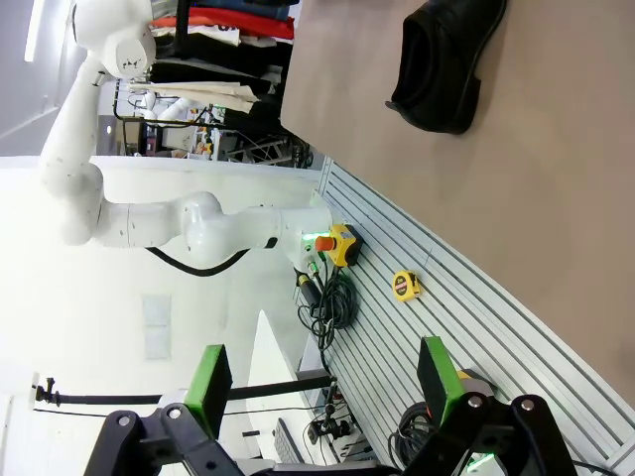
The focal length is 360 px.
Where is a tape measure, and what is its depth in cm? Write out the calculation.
Location: (407, 288)
Edges: (400, 271), (410, 299)
Apparent size = √((410 − 400)² + (299 − 271)²) = 30 px
Real size ≈ 5.9 cm
Depth = focal length × real size / apparent size = 360 × 5.9 / 30 = 70.8 cm
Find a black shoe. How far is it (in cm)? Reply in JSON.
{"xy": [448, 32], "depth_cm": 31.3}
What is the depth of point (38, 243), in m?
1.484
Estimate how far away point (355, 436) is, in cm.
86.3
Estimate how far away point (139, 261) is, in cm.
182.9
